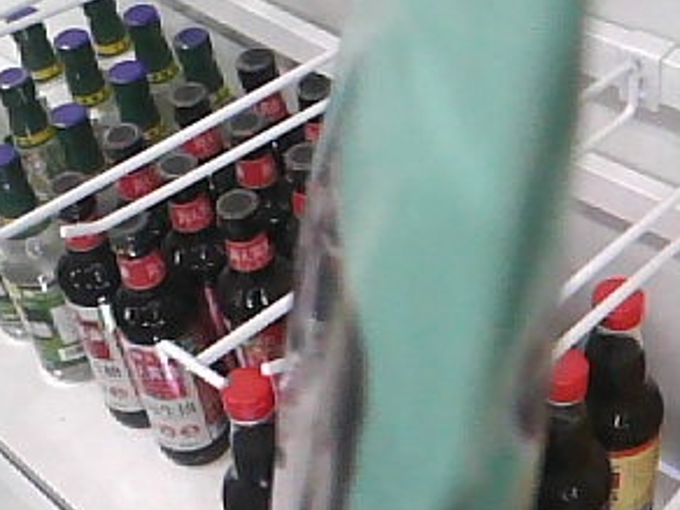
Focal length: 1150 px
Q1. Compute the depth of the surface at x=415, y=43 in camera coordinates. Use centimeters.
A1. 7.6 centimeters

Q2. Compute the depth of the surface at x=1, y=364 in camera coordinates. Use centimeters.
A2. 102.4 centimeters

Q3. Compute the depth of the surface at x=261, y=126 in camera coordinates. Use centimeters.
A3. 83.5 centimeters

